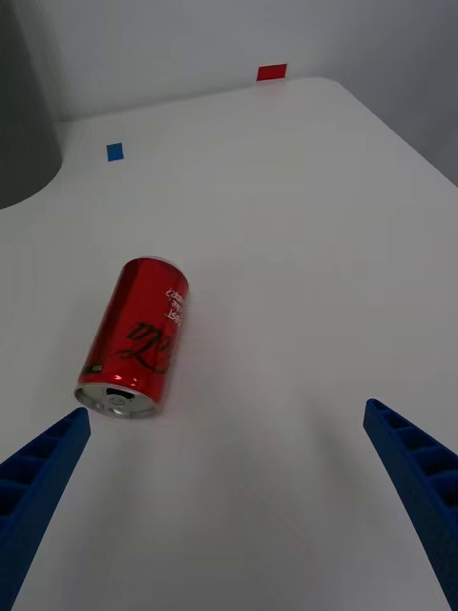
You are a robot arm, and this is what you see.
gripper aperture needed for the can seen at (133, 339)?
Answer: 5.2 cm
